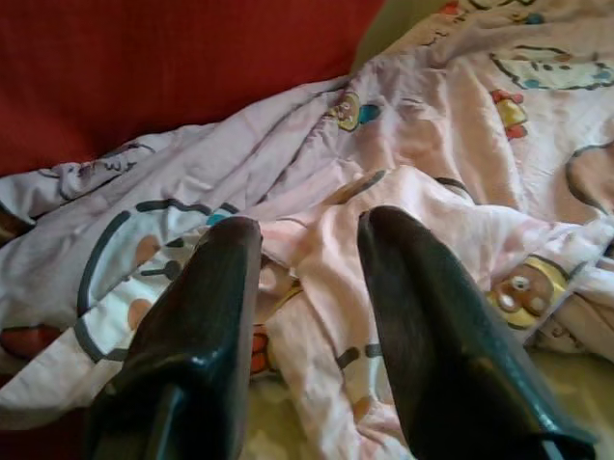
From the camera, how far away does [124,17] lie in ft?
1.136

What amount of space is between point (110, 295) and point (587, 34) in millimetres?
968

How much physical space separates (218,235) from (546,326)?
0.359 meters

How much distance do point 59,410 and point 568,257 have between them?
1.493 ft

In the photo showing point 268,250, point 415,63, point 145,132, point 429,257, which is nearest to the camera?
point 429,257

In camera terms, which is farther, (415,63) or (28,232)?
(415,63)

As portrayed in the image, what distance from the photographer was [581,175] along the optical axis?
50.2 cm

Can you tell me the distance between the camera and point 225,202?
43.3 cm

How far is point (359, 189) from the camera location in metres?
0.403

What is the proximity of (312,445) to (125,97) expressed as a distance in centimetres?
39.3

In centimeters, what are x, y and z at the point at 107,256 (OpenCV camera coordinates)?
(-19.7, 2.6, 37.8)

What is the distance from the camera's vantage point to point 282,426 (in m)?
0.323

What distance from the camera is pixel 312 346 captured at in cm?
31.0

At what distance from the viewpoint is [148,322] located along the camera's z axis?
2.53 inches

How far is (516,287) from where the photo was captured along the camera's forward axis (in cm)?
33.5

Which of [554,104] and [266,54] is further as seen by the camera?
[554,104]

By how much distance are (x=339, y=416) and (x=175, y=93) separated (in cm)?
39.3

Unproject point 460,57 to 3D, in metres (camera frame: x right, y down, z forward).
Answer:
(0.289, -0.328, 0.726)

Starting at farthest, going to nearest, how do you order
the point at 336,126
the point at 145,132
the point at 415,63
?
the point at 415,63 → the point at 336,126 → the point at 145,132

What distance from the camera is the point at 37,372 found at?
1.037 ft

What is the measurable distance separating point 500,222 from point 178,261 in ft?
1.041

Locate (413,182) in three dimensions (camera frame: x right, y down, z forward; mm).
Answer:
(109, -48, 396)

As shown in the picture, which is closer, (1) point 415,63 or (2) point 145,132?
(2) point 145,132
